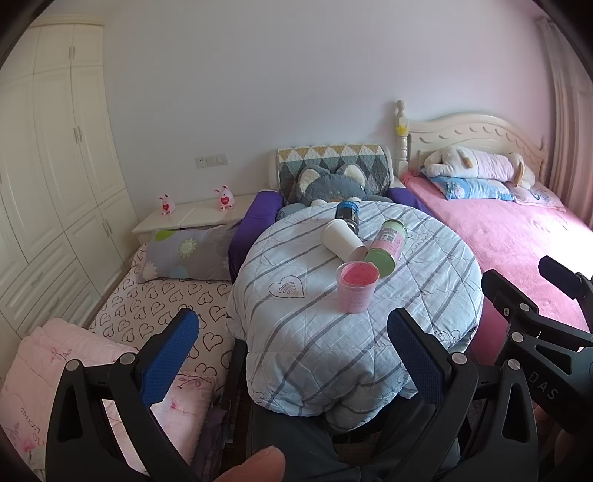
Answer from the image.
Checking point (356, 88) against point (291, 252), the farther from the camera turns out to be point (356, 88).
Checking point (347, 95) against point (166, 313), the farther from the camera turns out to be point (347, 95).
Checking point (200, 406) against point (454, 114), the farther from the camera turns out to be point (454, 114).
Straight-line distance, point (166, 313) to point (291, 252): 81 cm.
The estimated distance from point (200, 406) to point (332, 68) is 177 cm.
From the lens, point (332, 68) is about 110 cm away.
